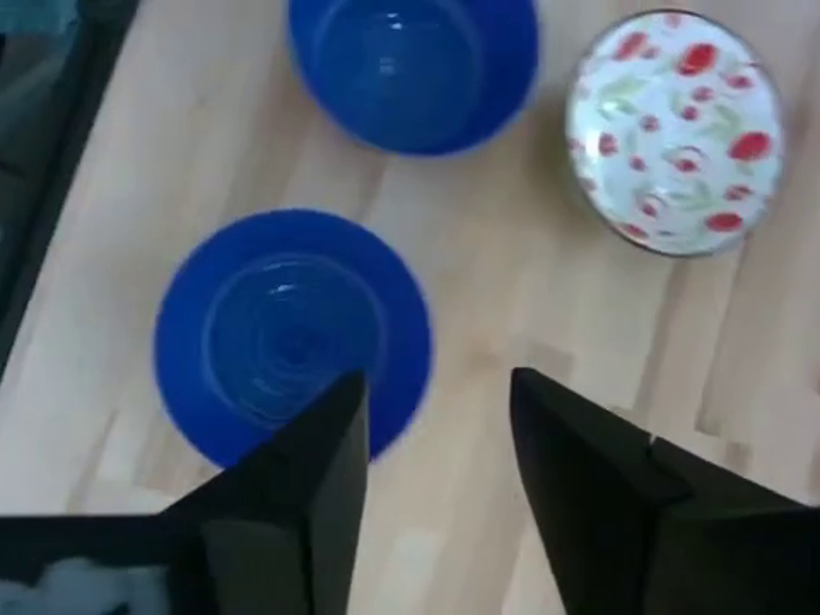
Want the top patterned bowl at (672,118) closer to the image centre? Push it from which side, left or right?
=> right
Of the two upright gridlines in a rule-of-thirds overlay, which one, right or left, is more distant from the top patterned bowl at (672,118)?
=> left
